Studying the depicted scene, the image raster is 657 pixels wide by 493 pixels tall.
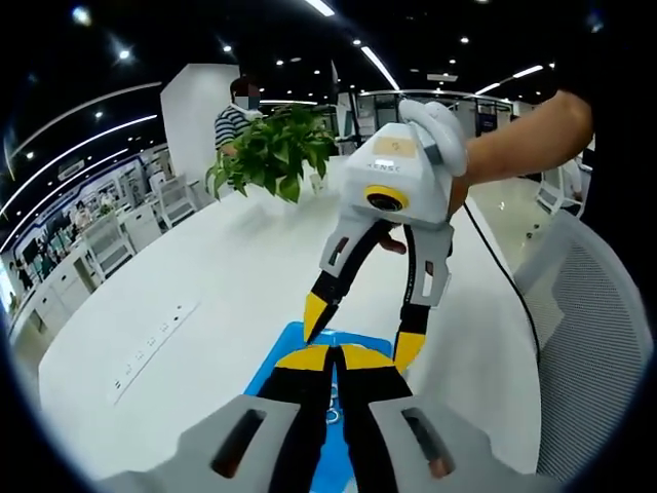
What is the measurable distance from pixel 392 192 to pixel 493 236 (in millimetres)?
463

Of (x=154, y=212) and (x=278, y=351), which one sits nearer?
(x=278, y=351)

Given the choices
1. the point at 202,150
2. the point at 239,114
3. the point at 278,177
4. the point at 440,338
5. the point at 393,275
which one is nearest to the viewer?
the point at 440,338

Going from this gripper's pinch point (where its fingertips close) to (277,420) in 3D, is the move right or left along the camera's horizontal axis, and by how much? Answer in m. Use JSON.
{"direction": "left", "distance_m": 0.019}

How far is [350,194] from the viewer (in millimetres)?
142

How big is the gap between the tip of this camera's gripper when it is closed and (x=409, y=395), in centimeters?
6.3

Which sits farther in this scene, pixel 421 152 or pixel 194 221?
pixel 194 221

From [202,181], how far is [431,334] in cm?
297.6

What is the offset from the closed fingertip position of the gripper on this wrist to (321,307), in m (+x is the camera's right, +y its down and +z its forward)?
(-0.013, -0.007, 0.065)

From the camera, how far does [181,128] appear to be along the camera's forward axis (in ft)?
7.557

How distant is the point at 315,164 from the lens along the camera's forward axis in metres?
0.566

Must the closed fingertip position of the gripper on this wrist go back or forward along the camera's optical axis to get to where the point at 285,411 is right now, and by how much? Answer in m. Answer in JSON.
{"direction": "back", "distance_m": 0.065}

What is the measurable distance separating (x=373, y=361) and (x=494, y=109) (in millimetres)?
7038

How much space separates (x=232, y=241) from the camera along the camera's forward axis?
570 mm

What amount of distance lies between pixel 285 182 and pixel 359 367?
540 mm

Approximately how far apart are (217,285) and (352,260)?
0.350 meters

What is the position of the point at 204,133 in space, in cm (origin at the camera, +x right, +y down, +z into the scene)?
(-181.7, -162.0, 236.4)

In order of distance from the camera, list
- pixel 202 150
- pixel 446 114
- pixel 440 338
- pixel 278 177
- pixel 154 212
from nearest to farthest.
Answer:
pixel 446 114 → pixel 440 338 → pixel 278 177 → pixel 154 212 → pixel 202 150

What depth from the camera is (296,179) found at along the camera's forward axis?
55.5cm

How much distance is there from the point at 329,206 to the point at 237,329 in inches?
19.10

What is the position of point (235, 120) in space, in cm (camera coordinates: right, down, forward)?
(-61.1, -79.4, 109.2)

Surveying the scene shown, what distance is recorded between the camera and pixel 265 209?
0.765 meters

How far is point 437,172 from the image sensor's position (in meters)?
0.118

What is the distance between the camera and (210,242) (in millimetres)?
588

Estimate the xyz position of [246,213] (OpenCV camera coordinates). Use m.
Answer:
(-0.323, -0.129, 0.761)

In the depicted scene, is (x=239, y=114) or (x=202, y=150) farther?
(x=202, y=150)

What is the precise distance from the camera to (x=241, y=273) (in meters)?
0.431
